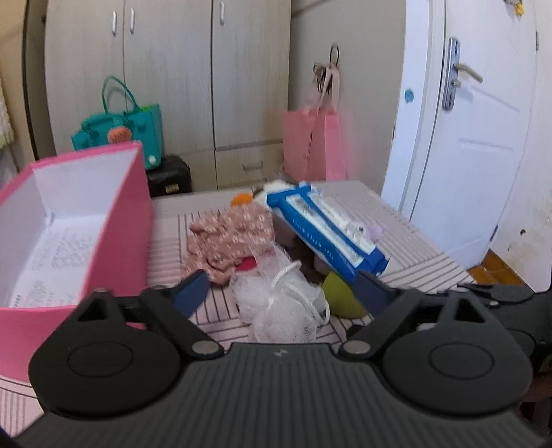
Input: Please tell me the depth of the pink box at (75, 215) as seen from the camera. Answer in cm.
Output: 31.6 cm
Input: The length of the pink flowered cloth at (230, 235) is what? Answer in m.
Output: 0.104 m
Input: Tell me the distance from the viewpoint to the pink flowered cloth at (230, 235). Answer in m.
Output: 0.224 m
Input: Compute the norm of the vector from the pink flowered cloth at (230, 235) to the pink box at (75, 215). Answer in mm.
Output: 297 mm
